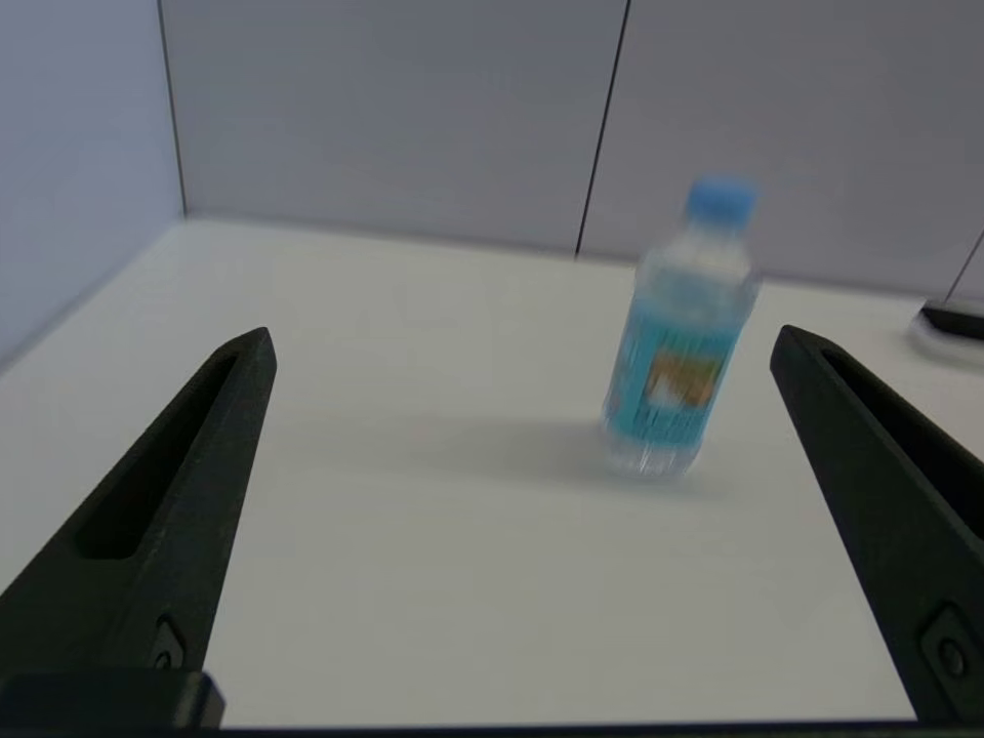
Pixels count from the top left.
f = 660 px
With the gripper fingers opening to 4 inches, is the bottle at (698, 283) too wide to fit between them? Reply YES or NO.
NO
State which way the cap at (721, 198) must move sideways for it to be horizontally centred in the photo.
left
